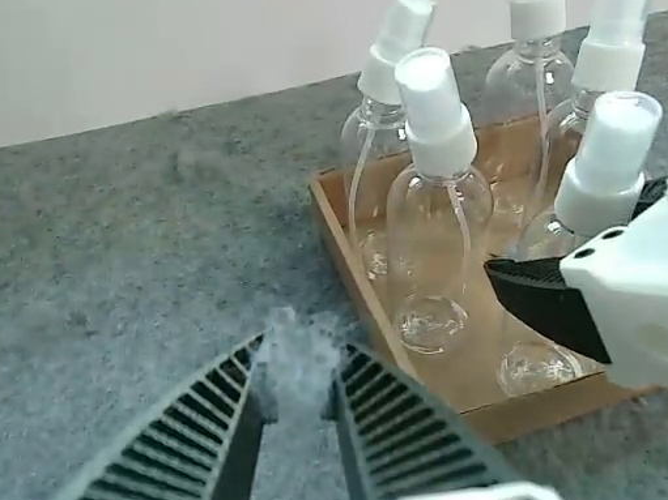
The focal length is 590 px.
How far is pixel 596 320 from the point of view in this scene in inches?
5.82

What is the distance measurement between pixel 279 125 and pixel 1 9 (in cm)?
19.7

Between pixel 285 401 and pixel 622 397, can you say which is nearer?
pixel 285 401

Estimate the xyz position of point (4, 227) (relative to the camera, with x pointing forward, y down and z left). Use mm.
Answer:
(372, -14, 212)

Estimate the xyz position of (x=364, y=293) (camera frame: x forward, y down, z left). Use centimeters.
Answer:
(26.1, 1.9, -1.3)

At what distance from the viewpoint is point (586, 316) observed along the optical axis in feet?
0.49

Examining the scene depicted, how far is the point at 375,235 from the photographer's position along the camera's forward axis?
0.33 m

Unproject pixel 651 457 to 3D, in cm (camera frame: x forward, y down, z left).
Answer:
(24.3, 8.3, -12.7)

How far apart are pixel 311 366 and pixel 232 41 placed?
1.186ft

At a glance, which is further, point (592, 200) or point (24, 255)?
point (24, 255)

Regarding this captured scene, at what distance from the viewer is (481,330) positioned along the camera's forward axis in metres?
0.29

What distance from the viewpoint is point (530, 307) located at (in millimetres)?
177

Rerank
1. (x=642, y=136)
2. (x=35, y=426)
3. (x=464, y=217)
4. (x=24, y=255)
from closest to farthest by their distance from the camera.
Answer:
(x=642, y=136)
(x=464, y=217)
(x=35, y=426)
(x=24, y=255)

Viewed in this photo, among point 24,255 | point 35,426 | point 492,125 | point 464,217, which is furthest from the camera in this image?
point 24,255

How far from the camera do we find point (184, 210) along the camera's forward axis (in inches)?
14.56

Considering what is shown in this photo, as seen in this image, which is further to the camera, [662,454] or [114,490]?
[662,454]

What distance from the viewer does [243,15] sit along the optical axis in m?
0.42

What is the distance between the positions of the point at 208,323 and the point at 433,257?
0.12 meters

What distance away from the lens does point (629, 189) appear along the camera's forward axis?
0.594ft

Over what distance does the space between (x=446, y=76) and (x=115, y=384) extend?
20.8 centimetres

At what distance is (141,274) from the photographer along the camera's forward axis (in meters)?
0.33

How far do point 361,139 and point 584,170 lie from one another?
0.340 feet

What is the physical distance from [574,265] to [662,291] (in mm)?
23
